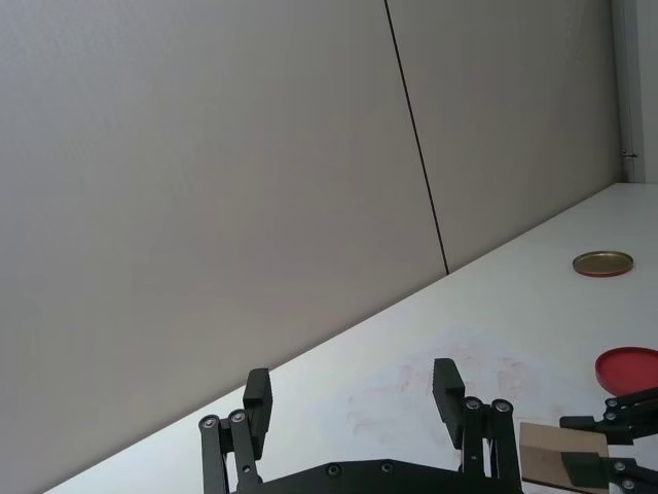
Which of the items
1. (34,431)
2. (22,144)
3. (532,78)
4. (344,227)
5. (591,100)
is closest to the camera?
(22,144)

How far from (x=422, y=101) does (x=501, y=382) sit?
371mm

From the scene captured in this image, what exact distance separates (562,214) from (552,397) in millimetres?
459

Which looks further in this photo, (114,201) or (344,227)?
(344,227)

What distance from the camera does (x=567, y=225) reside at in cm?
65.2

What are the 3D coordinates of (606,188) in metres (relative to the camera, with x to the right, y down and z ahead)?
(0.525, -0.099, 0.766)

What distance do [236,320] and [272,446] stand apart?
15.3cm

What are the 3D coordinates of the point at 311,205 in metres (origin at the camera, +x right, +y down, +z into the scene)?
(-0.024, -0.044, 0.499)

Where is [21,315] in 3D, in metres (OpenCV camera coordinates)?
(-0.291, 0.070, 0.376)

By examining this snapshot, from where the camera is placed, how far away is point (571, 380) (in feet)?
1.15

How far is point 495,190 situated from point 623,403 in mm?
460

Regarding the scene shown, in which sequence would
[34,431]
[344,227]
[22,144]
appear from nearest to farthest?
[22,144] < [34,431] < [344,227]

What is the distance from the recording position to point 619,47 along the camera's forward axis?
0.71 metres

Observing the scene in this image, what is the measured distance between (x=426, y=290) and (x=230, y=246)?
11.22 inches

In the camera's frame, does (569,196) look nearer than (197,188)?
No

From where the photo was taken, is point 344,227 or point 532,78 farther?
point 532,78

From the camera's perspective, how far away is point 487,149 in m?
0.62

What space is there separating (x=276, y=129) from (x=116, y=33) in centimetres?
17.9

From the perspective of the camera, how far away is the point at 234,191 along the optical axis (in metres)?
0.45

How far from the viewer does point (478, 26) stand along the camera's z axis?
22.86 inches

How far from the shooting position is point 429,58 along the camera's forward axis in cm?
55.1

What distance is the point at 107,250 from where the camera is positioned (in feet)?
1.32

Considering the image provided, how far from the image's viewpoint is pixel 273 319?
1.622 feet
